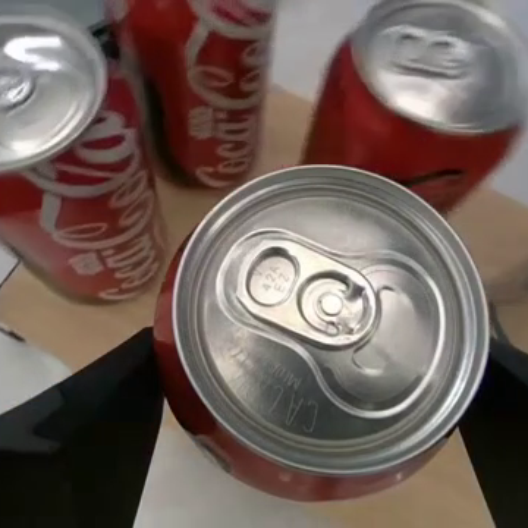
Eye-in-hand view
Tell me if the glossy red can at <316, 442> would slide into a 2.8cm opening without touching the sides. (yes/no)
no
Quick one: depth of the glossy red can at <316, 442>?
approx. 7.7cm
